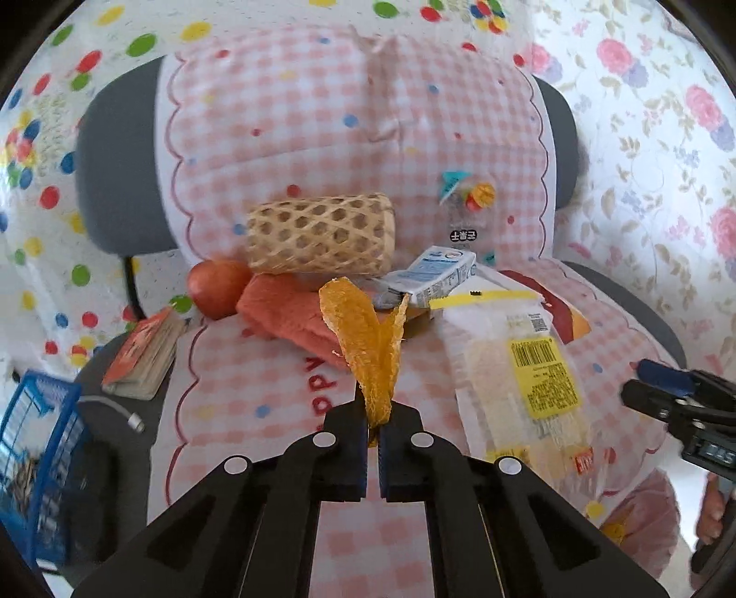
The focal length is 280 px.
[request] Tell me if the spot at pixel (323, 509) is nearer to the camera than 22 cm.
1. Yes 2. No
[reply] 1
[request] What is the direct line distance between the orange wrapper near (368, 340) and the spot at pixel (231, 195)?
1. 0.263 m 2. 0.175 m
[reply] 1
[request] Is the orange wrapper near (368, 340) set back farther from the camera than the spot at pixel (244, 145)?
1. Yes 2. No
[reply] 2
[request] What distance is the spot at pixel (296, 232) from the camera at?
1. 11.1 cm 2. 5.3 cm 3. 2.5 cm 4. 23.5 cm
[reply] 4
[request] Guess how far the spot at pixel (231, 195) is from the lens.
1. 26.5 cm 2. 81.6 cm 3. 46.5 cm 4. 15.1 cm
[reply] 1
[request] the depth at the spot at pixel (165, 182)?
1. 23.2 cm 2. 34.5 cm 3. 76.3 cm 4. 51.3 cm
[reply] 1
